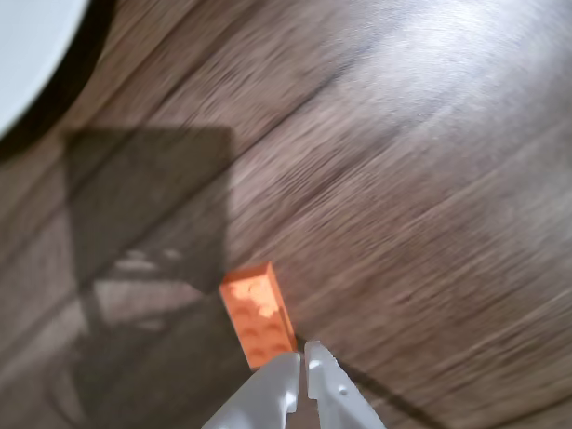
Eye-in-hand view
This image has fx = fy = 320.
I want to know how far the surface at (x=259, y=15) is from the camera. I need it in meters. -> Maybe 0.095 meters.
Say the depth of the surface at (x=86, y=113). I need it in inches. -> 4.2 inches from the camera.
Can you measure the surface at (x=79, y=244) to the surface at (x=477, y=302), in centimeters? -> Straight line: 14.5 centimeters.
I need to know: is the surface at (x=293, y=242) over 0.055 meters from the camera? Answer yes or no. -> yes
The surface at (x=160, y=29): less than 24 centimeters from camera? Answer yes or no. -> yes
